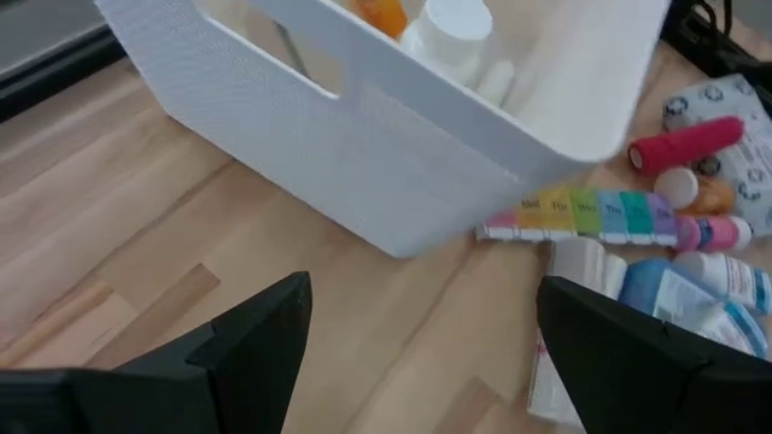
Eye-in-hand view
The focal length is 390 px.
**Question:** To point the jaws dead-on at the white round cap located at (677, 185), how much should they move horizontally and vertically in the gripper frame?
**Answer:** 11.9 inches to the right, then 2.0 inches down.

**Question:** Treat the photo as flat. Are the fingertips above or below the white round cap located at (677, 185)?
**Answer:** Below.

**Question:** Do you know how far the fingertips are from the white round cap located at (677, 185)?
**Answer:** 17.3 inches.

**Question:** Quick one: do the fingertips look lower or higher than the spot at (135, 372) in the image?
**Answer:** Higher.

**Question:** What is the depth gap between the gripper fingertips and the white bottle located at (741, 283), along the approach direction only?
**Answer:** 9.5 inches.

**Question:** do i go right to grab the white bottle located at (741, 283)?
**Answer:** Yes.

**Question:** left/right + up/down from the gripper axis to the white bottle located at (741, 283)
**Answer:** 13.3 inches to the right, then 5.2 inches down.

